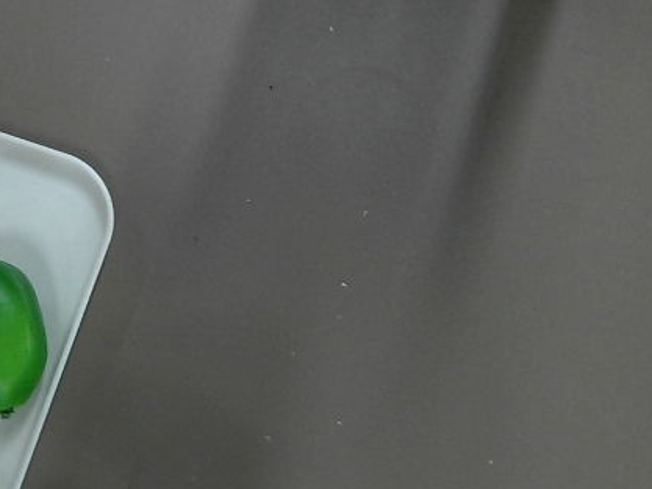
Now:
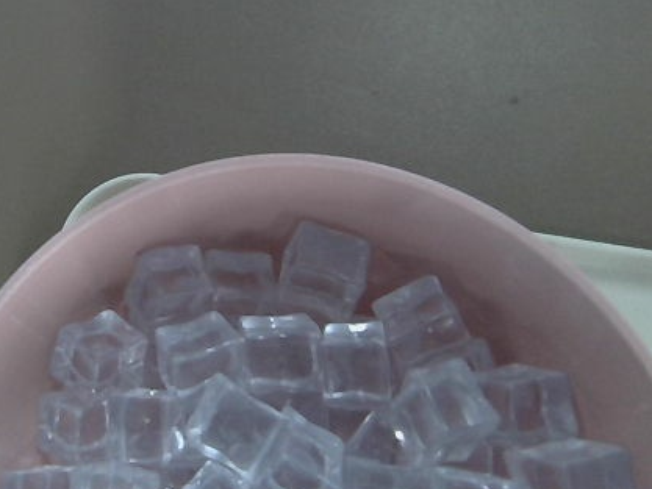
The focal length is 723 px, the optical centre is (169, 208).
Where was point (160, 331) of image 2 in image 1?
out of view
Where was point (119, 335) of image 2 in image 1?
out of view
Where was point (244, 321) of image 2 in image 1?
out of view
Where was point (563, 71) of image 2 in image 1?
out of view
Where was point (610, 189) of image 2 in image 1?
out of view
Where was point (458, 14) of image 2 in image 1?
out of view
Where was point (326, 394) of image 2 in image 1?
out of view
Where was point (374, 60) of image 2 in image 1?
out of view
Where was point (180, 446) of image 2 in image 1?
out of view
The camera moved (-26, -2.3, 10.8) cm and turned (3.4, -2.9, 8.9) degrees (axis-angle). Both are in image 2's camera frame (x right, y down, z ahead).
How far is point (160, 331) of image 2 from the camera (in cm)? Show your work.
Same point in image 1: out of view, so can't triangulate
Depth ~ 23.3 cm
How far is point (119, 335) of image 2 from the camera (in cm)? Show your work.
Same point in image 1: out of view, so can't triangulate
Depth ~ 23.9 cm
